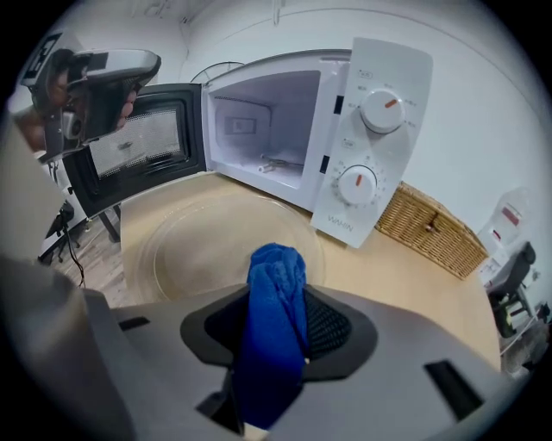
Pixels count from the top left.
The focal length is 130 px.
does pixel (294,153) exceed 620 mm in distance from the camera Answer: No
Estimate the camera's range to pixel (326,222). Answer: About 17.7 cm
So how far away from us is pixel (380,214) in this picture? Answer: About 12.6 cm
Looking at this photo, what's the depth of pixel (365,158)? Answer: About 11.1 cm
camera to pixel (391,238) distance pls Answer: About 21.7 cm
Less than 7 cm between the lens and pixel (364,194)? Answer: No
